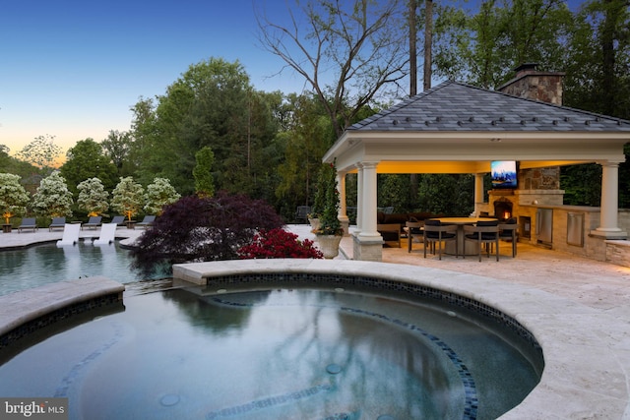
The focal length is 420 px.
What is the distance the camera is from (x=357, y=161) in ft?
31.9

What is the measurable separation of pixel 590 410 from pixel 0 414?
4302mm

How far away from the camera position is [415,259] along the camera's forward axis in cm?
972

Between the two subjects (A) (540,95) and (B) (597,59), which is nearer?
(A) (540,95)

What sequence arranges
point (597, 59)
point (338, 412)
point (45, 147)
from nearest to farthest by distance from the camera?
point (338, 412)
point (597, 59)
point (45, 147)

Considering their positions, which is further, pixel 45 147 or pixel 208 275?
pixel 45 147

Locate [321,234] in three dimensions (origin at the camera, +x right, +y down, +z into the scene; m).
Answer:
(0.16, 0.63, 10.59)

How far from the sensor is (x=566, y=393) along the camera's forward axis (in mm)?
2908

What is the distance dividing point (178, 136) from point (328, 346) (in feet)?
94.0

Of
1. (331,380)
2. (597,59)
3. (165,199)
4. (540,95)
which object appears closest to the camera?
(331,380)

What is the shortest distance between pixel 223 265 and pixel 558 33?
22065 millimetres

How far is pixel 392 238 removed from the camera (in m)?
12.2

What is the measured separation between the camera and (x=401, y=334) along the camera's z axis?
17.0 feet

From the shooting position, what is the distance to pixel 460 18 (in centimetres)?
2369

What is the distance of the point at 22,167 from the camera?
39.8 meters

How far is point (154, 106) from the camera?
4428cm

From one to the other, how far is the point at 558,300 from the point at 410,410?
10.6 feet

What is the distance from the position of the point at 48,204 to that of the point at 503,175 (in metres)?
23.0

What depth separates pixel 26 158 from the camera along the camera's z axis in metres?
40.8

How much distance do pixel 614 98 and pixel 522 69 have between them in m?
9.42

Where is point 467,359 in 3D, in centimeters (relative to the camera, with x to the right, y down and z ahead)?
(160, 157, 436)

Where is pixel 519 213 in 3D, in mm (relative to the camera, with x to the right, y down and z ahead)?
(6154, 119, 12516)

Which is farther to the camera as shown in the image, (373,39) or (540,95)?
(373,39)
